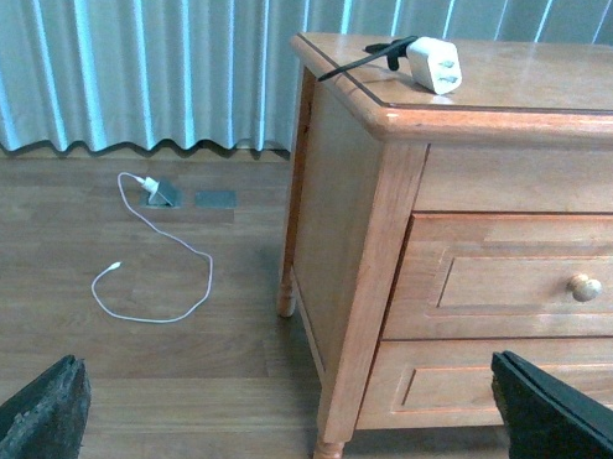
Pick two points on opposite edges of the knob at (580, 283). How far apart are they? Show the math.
Actual span ≈ 2.9 cm
Edge pixels: (573, 276), (594, 297)
Span in pixels = √((594 - 573)² + (297 - 276)²) = 30 px
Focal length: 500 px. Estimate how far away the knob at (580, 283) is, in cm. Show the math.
Depth = focal length · actual span / span in pixels = 500 · 2.9 / 30 = 48.3 cm
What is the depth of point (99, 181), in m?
1.548
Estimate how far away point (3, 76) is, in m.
1.563
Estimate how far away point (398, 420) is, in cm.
60.2
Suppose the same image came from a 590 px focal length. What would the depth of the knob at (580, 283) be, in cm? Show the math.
Depth = focal length · actual span / span in pixels = 590 · 2.9 / 30 = 57.0 cm
